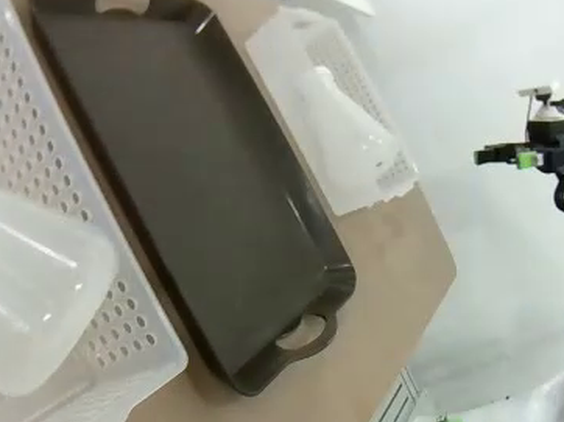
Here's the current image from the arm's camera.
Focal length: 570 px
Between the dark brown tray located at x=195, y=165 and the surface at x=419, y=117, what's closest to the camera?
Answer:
Should be the dark brown tray located at x=195, y=165.
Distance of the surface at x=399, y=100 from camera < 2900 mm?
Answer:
Yes.
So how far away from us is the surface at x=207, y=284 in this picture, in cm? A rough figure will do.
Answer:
About 48 cm.
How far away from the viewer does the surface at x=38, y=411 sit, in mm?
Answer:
About 299 mm.
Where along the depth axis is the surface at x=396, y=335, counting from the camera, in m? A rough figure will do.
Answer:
It's about 0.76 m away.
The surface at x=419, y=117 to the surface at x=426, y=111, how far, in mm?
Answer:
~27 mm
